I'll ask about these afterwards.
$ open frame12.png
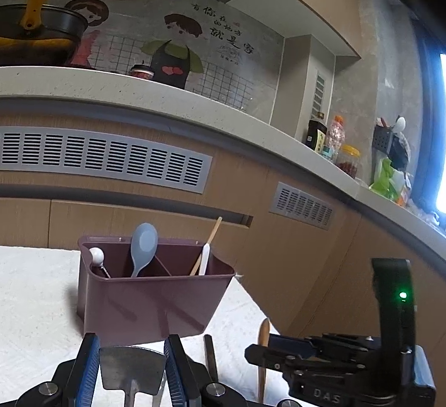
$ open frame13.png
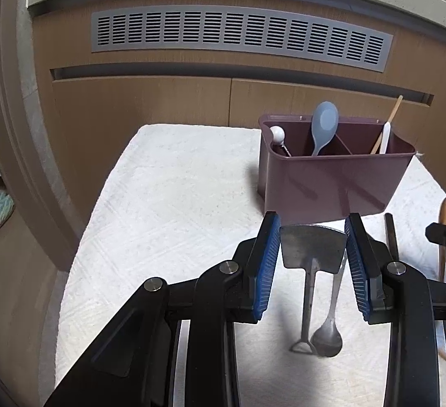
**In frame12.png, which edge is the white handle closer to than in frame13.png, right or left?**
left

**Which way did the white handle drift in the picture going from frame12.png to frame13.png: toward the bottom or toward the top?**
toward the top

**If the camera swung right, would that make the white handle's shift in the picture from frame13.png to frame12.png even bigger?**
yes

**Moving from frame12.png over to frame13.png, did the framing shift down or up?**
down

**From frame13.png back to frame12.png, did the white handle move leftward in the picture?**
yes

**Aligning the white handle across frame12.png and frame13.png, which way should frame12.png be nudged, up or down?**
up

